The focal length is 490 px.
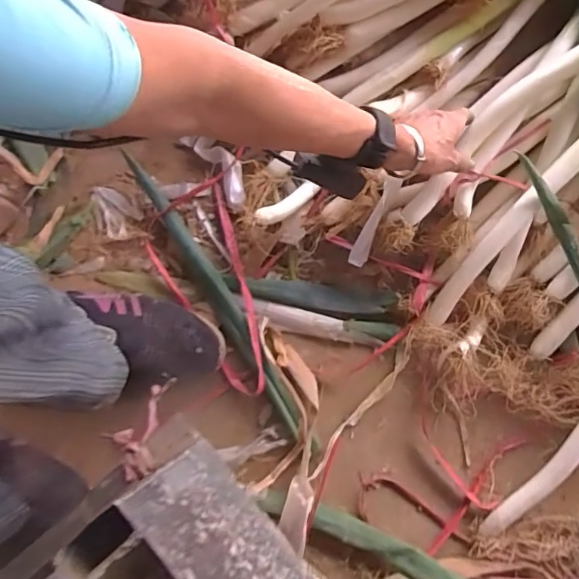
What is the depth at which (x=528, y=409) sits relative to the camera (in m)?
0.573

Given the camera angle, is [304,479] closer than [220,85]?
No

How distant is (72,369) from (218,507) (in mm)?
177

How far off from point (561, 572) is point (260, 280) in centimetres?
48.2

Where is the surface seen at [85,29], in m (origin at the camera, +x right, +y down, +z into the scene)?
(-0.098, -0.126, 0.237)

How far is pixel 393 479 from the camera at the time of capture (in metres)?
0.601

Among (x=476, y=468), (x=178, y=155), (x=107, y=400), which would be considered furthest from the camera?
(x=178, y=155)

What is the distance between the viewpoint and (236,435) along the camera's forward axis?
24.91 inches

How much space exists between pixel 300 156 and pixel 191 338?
27.4cm

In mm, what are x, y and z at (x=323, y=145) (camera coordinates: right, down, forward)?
(29, -121, 395)

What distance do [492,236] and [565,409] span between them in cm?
22.4

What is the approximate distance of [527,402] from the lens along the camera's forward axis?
56.4 centimetres

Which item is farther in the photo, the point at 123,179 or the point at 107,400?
the point at 123,179

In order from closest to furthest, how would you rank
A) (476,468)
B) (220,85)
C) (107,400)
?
1. (220,85)
2. (107,400)
3. (476,468)

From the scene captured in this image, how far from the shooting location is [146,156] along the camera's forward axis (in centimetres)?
66.6

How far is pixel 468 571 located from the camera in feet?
1.871

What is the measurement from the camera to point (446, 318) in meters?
0.580

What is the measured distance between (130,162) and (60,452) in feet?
1.174

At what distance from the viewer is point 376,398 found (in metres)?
0.608

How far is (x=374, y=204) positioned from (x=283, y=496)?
1.179 feet

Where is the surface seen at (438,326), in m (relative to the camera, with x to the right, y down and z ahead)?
(0.182, 0.043, 0.580)

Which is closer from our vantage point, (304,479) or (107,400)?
(107,400)

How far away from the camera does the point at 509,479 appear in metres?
0.581
